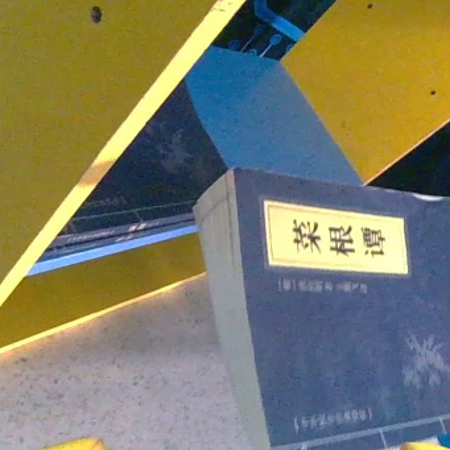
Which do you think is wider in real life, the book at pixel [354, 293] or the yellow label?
book
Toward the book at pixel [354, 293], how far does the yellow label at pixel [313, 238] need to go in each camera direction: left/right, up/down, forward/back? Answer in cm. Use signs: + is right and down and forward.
+2.1, +2.6, +0.8
